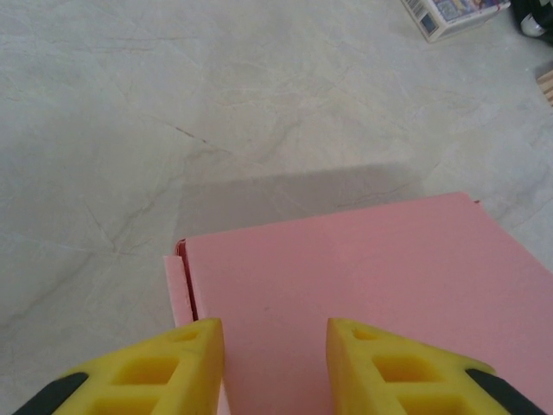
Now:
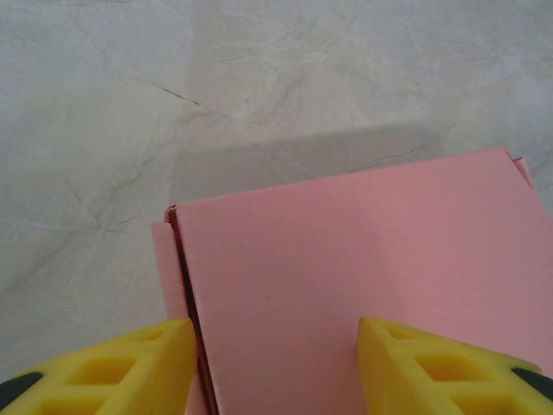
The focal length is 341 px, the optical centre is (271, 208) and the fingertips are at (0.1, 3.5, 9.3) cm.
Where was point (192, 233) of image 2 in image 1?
[198, 260]
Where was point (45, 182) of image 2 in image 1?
[70, 209]
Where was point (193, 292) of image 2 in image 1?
[197, 310]
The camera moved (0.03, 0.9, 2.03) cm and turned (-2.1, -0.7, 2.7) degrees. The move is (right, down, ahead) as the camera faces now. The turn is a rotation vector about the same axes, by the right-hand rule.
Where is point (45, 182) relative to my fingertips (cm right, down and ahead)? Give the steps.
Same point in image 1: (70, 209)
Lens distortion: small
Corrected for the turn = (70, 209) rotated by (2.1, 0.7, -2.7) degrees = (76, 206)
Shift in x = 76 − 45 = 31 px
Pixels from centre = 76 − 271 = -195 px
Depth = (focal length × move right − pixels from centre × move ahead) ÷ shift = (341 × 0.03 − (-195) × 2.03) ÷ 31 = (10.23 − (-395.85)) ÷ 31 = 406.08 ÷ 31 = 13.1 cm
Right of the camera = (x − centre x) × depth ÷ focal length = (45 − 271) × 13.1 ÷ 341 = -8.7 cm
Down from the camera = (y − centre y) × depth ÷ focal length = (182 − 208) × 13.1 ÷ 341 = -1.0 cm
Offset = (right, down, depth) − fingertips = (-8.7, -1.0, 13.1) − (0.1, 3.5, 9.3) = (-8.8, -4.5, 3.8) cm
Between the fingers? no
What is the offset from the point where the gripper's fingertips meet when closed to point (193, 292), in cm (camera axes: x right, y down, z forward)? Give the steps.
Same point in image 1: (197, 310)
Lens distortion: small
Corrected for the turn = (197, 310) rotated by (2.1, 0.7, -2.7) degrees = (207, 300)
Shift in x = 207 − 193 = 14 px
Pixels from centre = 207 − 271 = -64 px
Depth = (focal length × move right − pixels from centre × move ahead) ÷ shift = (341 × 0.03 − (-64) × 2.03) ÷ 14 = (10.23 − (-129.92)) ÷ 14 = 140.15 ÷ 14 = 10.0 cm
Right of the camera = (x − centre x) × depth ÷ focal length = (193 − 271) × 10.0 ÷ 341 = -2.3 cm
Down from the camera = (y − centre y) × depth ÷ focal length = (292 − 208) × 10.0 ÷ 341 = 2.5 cm
Offset = (right, down, depth) − fingertips = (-2.3, 2.5, 10.0) − (0.1, 3.5, 9.3) = (-2.4, -1.0, 0.7) cm
Between the fingers? maybe
